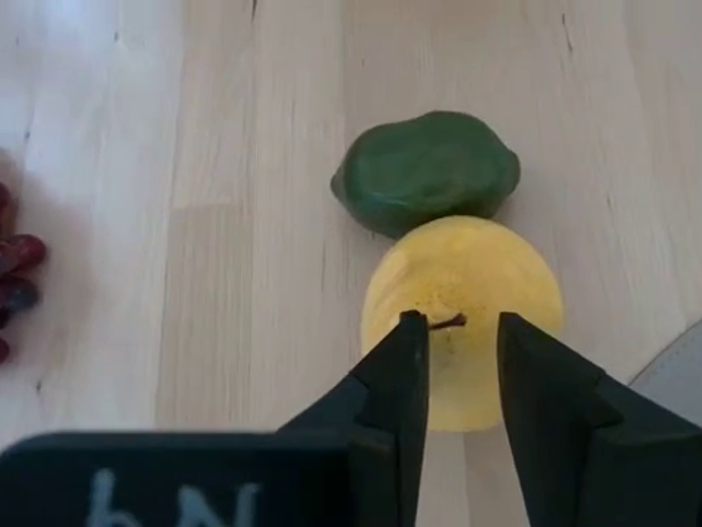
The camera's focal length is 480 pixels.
Cam view up-or-down from the tool axis for the small dark green avocado: Up
forward reach from the gripper tips to the small dark green avocado: 90 mm
